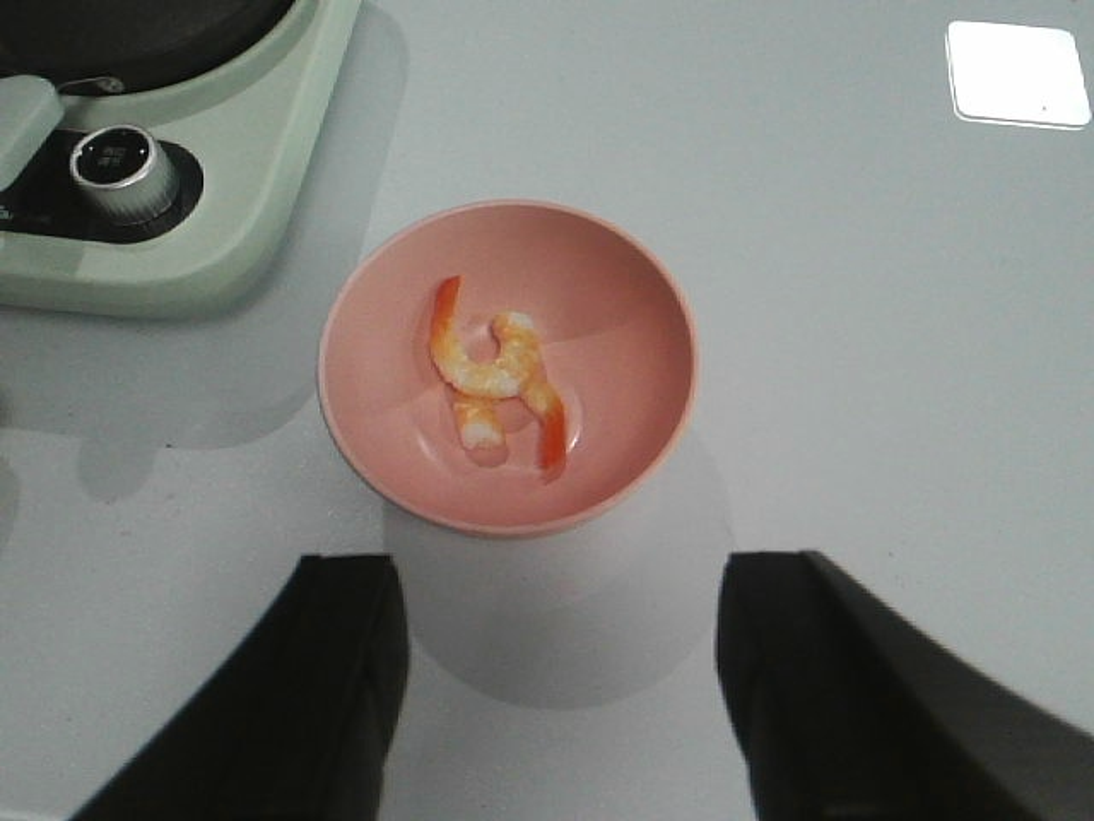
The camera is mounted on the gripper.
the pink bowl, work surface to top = 5.9 cm
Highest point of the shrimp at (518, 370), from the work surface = 2.8 cm
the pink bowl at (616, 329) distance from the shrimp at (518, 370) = 4.2 cm
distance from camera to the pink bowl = 33.7 cm
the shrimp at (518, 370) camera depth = 33.8 cm
